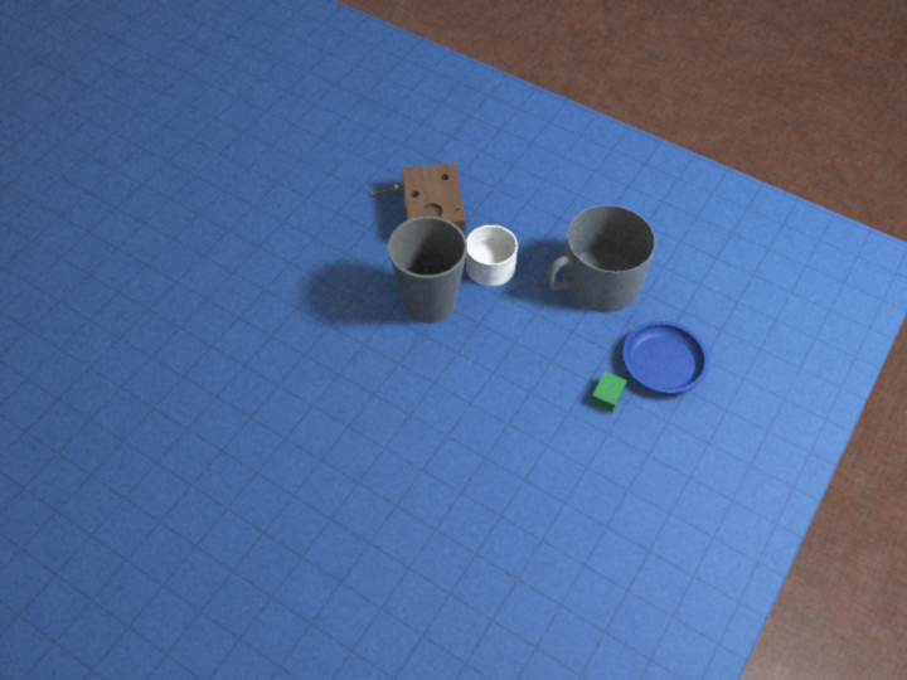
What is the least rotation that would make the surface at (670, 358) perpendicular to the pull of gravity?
approximately 0°
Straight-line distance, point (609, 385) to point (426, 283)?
approximately 220 mm
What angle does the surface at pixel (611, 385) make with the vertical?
approximately 90°
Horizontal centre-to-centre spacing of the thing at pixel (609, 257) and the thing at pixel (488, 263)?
approximately 130 mm
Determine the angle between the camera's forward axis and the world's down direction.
approximately 34°
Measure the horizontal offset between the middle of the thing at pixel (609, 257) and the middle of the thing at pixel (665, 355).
approximately 127 mm
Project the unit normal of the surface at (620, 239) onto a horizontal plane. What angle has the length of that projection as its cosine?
approximately 3°
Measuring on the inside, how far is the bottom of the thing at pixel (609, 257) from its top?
approximately 75 mm
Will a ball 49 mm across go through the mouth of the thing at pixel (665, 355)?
yes
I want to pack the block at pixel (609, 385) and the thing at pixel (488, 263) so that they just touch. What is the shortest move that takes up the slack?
approximately 166 mm
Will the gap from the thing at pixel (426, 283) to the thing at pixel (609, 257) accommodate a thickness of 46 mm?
yes
